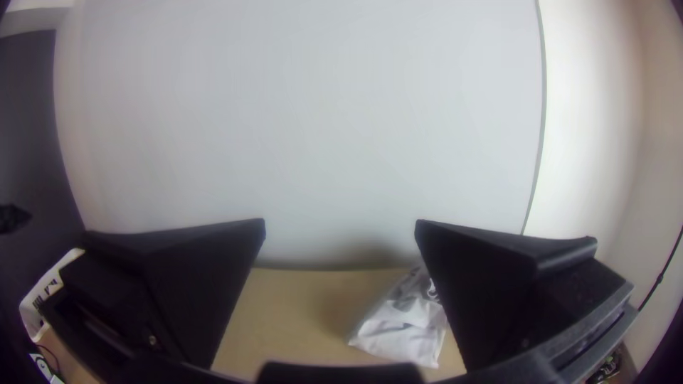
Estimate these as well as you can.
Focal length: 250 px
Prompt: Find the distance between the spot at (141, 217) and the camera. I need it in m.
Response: 0.752 m

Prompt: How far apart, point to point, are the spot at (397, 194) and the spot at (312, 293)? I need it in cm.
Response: 34.1 cm

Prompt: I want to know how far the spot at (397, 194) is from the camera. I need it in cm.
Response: 65.2 cm

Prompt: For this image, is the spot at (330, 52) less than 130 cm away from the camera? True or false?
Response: true

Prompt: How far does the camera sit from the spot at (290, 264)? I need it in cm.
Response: 74.6 cm

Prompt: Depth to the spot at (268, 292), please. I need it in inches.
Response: 20.6 in

